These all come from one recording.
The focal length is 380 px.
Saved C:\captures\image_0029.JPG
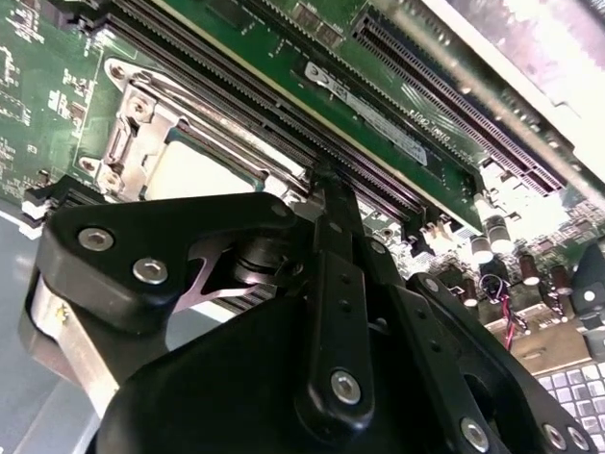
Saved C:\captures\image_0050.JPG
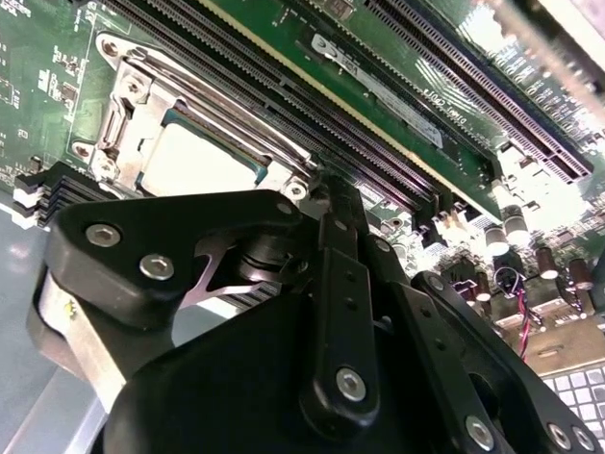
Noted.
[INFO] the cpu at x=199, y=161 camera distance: 5.9 in
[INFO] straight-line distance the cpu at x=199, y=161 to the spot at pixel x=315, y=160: 1.8 in
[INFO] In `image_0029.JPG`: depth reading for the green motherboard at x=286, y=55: 4.2 in
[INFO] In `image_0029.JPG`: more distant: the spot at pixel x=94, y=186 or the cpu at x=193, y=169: The spot at pixel x=94, y=186
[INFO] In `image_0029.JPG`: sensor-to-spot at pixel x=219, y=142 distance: 5.9 in
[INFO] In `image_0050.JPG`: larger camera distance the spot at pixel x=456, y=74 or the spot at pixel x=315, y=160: The spot at pixel x=315, y=160
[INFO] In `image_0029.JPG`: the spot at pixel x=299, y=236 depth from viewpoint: 4.7 in
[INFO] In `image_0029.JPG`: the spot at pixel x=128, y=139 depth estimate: 6.1 in
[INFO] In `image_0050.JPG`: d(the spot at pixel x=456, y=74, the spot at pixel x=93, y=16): 4.5 in
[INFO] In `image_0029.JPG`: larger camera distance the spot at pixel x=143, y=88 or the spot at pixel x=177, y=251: The spot at pixel x=143, y=88
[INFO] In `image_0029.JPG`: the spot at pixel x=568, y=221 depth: 6.0 in
